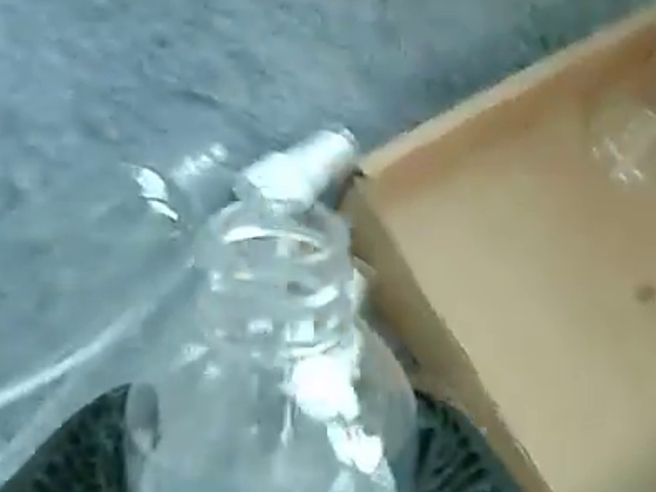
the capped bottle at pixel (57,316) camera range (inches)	9.1
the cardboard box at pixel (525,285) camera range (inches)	10.7
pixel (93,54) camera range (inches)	10.5
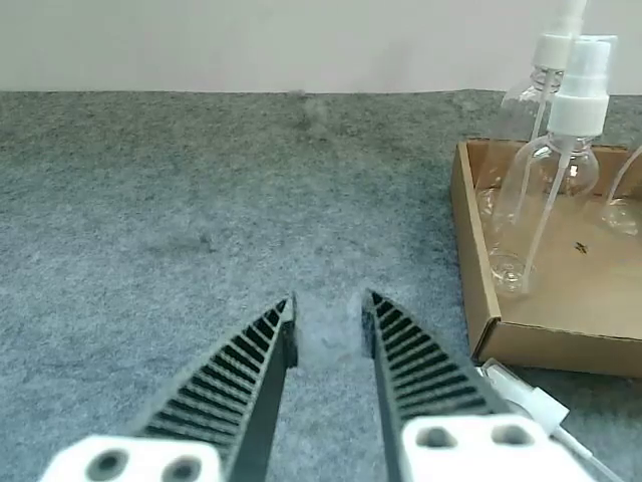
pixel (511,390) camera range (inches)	8.7
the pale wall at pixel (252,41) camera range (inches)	16.3
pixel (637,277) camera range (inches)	11.2
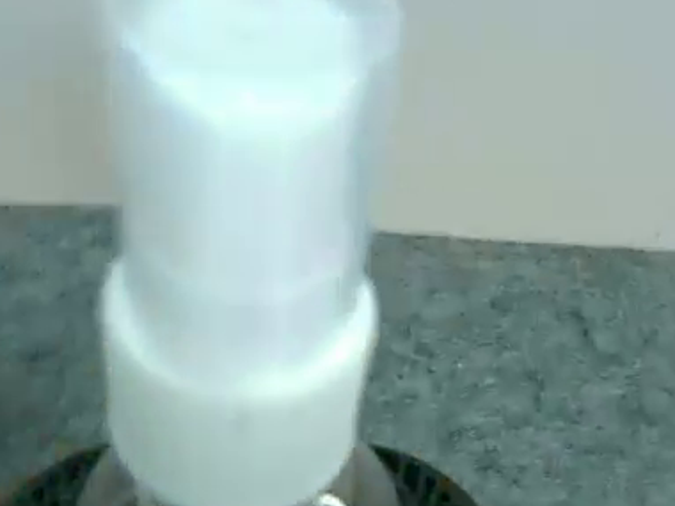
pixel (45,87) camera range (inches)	10.3
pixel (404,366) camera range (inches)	9.5
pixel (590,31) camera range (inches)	9.7
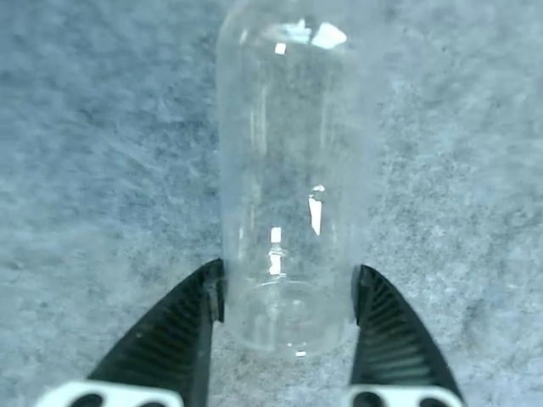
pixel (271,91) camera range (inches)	4.6
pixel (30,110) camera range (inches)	4.5
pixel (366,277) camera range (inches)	4.7
